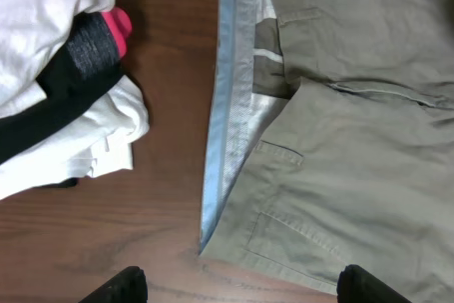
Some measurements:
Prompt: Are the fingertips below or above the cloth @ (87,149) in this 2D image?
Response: below

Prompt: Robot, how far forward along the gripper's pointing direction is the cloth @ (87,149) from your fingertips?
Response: about 20.1 centimeters

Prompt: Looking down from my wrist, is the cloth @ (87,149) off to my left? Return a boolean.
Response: true

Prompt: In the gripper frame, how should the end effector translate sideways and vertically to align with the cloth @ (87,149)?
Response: left by 14.3 centimeters, down by 4.3 centimeters

